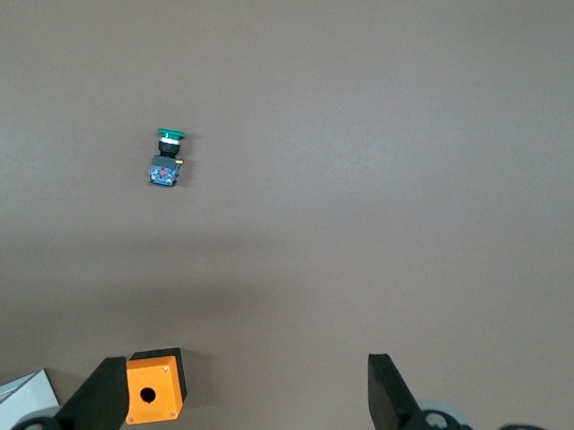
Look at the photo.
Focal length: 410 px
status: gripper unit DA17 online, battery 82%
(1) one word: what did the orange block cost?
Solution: Unknown
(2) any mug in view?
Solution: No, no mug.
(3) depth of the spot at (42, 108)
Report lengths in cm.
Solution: 58.4 cm
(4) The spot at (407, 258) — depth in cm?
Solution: 61.3 cm
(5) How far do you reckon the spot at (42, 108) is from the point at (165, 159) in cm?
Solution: 20.5 cm
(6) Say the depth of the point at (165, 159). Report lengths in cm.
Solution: 56.4 cm
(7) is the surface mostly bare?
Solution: Yes, mostly bare.
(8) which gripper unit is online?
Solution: Gripper unit DA17 is online.
